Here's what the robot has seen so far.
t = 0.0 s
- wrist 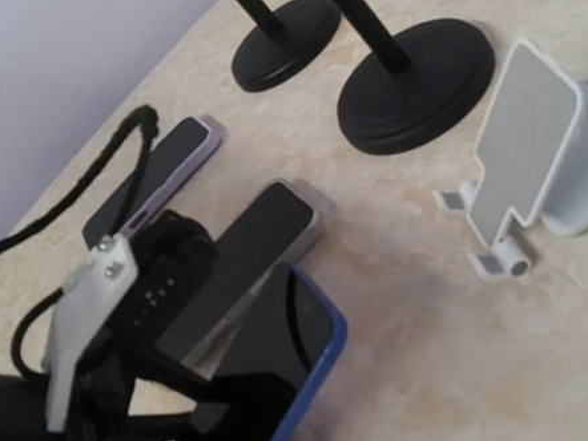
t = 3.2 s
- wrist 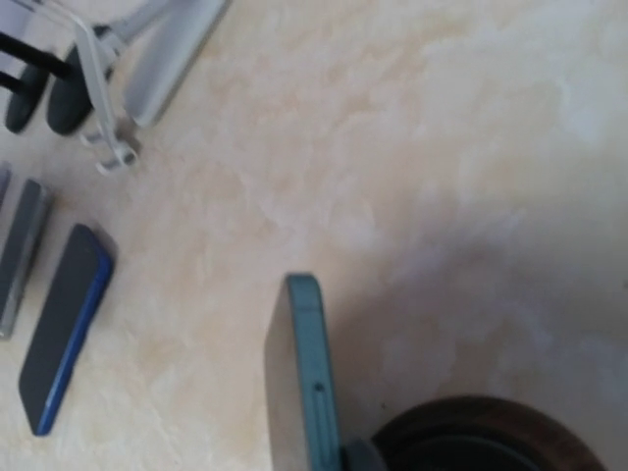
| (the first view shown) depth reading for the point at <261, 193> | 46.3 centimeters |
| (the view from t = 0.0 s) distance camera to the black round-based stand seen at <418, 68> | 42.2 centimeters |
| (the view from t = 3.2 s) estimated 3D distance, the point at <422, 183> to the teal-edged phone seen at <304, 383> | 9.8 centimeters |
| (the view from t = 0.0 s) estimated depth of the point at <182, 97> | 68.9 centimeters |
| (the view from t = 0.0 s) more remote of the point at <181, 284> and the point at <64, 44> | The point at <64, 44> |
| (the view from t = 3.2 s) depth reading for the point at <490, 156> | 16.4 centimeters |
